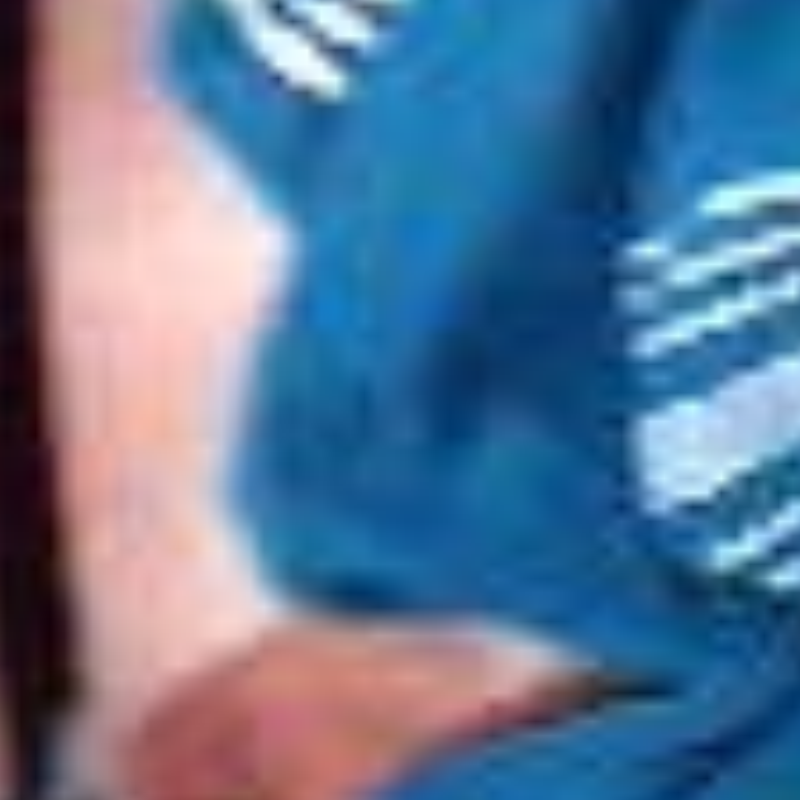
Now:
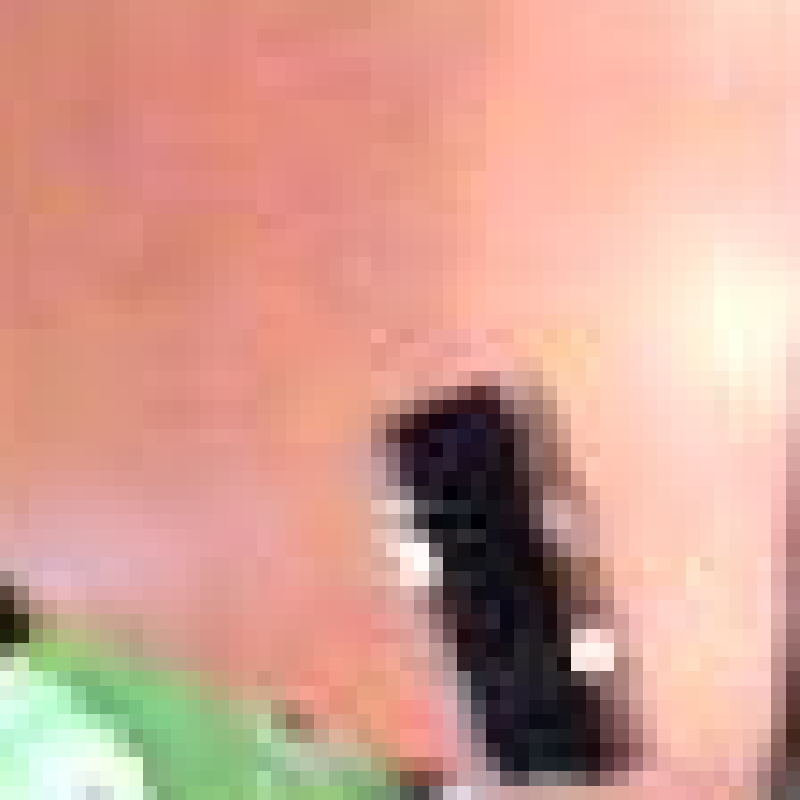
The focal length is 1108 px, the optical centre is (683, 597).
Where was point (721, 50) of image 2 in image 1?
out of view
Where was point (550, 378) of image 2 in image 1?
out of view
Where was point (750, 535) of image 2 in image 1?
out of view
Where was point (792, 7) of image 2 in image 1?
out of view
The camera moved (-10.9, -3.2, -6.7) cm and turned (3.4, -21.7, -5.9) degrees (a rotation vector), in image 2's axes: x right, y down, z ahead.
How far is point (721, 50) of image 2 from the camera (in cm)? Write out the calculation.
Same point in image 1: out of view, so can't triangulate
Depth by eye ≈ 31.7 cm
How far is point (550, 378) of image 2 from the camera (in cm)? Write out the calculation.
Same point in image 1: out of view, so can't triangulate
Depth by eye ≈ 39.2 cm
